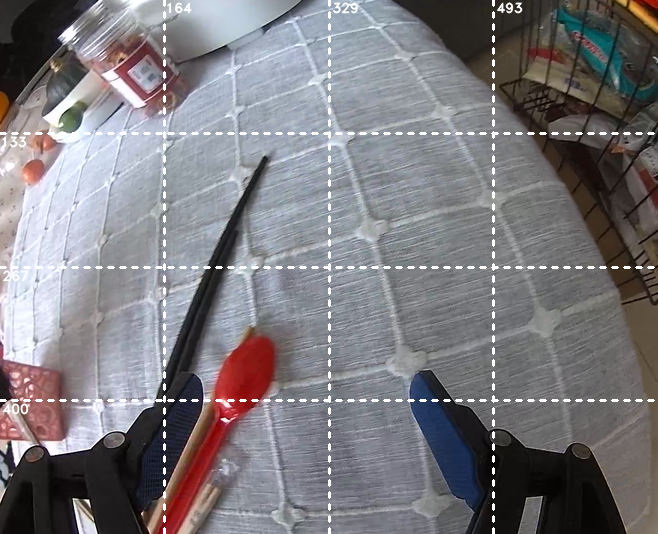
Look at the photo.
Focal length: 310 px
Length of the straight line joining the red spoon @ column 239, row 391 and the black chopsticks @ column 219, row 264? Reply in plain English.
They're about 78 mm apart.
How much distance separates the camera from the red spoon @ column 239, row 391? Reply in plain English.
Maybe 137 mm.
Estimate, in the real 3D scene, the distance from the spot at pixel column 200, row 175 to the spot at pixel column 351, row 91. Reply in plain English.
It comes to 127 mm.
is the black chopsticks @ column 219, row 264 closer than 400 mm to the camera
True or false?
True
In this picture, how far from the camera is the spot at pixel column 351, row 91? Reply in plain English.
Estimated at 203 mm.
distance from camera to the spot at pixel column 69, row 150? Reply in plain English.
Estimated at 312 mm.
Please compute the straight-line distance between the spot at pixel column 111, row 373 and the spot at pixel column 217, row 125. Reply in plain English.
I'd say 211 mm.
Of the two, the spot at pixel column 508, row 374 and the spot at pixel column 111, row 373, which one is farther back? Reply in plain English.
The more distant is the spot at pixel column 111, row 373.
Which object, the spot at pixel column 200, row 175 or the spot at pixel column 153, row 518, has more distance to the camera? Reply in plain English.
The spot at pixel column 200, row 175 is farther.
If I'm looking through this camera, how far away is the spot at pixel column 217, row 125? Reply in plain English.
The camera is 227 mm from the spot at pixel column 217, row 125.
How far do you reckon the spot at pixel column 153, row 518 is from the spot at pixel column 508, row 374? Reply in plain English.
Looks like 219 mm.
